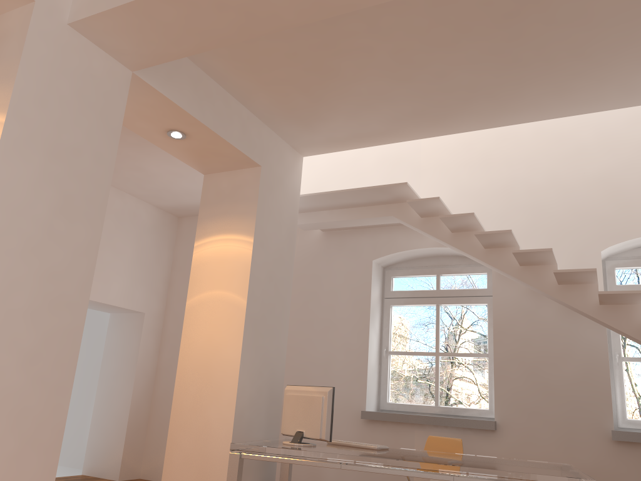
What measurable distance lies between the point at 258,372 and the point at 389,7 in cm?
294

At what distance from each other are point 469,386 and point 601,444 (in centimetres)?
268

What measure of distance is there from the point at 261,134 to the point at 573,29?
8.40 ft

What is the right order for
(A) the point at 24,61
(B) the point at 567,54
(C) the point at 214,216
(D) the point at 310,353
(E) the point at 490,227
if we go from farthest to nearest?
(D) the point at 310,353, (E) the point at 490,227, (C) the point at 214,216, (B) the point at 567,54, (A) the point at 24,61

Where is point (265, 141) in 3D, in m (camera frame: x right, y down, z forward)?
(-0.49, -0.88, 4.93)

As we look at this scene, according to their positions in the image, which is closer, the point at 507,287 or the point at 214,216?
the point at 214,216

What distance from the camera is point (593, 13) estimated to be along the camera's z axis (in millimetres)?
3315

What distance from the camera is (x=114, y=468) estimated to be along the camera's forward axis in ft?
21.7

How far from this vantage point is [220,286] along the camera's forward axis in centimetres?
468

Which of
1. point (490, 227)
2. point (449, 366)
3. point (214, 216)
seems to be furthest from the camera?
point (449, 366)

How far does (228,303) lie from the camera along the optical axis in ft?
15.1

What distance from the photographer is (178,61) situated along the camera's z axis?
3955mm

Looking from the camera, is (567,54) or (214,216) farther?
(214,216)

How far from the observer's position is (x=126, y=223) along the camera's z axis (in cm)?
691

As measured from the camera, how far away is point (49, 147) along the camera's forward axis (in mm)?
2969

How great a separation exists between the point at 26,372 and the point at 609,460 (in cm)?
453

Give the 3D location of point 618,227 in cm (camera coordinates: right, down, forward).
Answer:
(278, -13, 519)

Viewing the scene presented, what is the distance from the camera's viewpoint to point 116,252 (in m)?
6.73

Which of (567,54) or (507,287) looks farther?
(507,287)

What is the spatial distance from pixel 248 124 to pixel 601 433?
402 centimetres

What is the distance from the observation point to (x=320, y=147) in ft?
17.4

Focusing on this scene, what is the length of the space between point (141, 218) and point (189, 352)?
3051 mm

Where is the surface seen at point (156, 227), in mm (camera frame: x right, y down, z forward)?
(-2180, -179, 7366)
